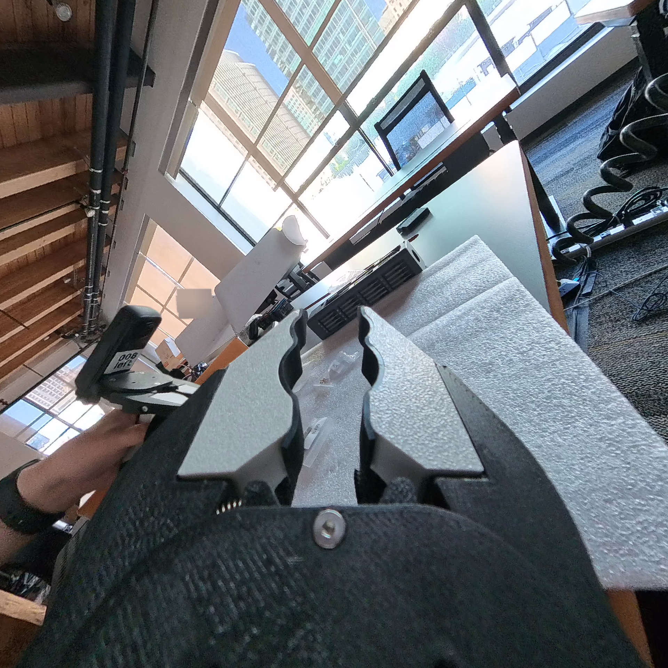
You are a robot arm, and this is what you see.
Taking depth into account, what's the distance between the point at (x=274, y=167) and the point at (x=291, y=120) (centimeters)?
Just about 60.1 centimeters.
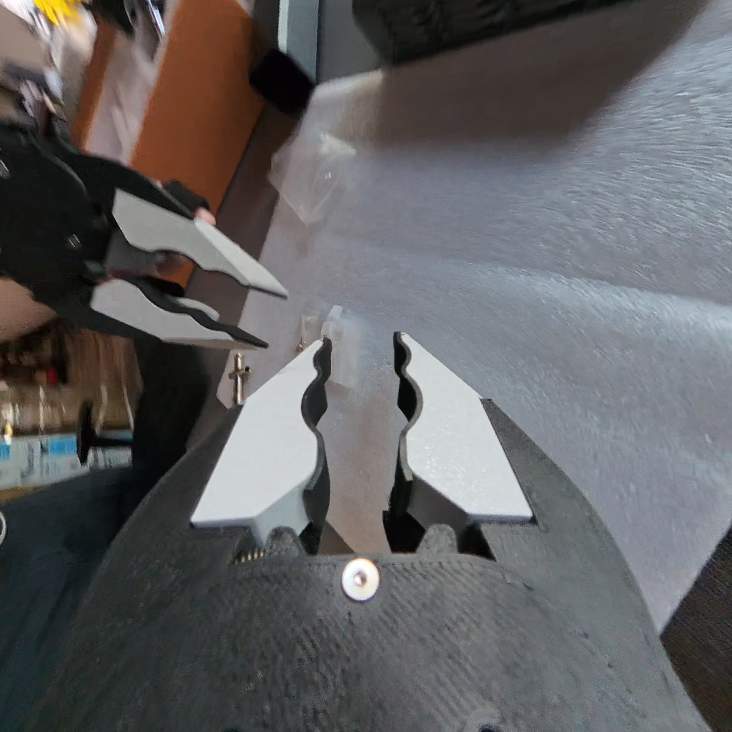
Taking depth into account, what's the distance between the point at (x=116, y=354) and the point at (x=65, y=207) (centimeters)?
Just about 409.7 centimeters.
